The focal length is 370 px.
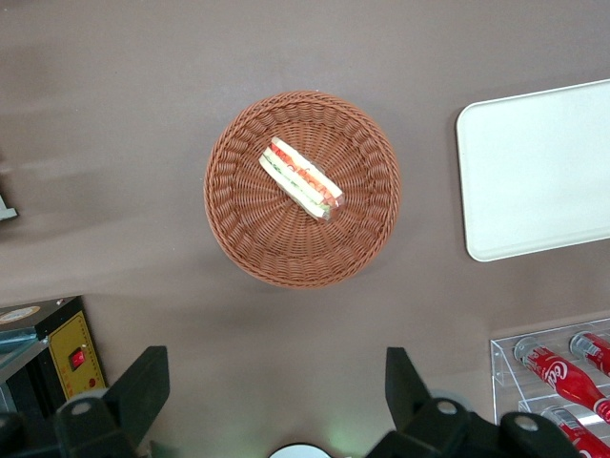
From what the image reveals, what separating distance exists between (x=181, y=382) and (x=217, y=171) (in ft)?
1.277

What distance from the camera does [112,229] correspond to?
1.965 ft

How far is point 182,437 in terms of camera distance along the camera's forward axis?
68.5 cm

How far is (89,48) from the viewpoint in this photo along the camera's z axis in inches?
21.34

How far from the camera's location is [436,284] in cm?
65.1

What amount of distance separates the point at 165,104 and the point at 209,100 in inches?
2.64

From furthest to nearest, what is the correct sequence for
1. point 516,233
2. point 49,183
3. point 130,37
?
1. point 516,233
2. point 49,183
3. point 130,37

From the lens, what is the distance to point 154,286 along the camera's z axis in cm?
62.3

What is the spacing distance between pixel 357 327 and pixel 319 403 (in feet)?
0.540

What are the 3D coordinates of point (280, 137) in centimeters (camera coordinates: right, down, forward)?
(-4.2, -14.9, 57.2)

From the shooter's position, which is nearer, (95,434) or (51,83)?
(95,434)

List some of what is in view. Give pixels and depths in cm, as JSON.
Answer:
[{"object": "sandwich", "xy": [300, 177], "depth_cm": 50.4}, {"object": "cream tray", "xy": [543, 172], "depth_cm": 61.7}, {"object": "round reddish-brown wicker basket", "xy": [247, 219], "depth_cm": 59.7}]

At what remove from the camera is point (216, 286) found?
2.062 ft

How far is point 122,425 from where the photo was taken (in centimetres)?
11.3

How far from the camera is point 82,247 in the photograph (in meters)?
0.602

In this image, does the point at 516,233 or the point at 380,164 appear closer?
the point at 380,164

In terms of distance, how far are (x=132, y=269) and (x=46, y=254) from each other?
0.138 meters

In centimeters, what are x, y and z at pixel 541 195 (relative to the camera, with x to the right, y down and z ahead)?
(39.9, -6.6, 62.5)
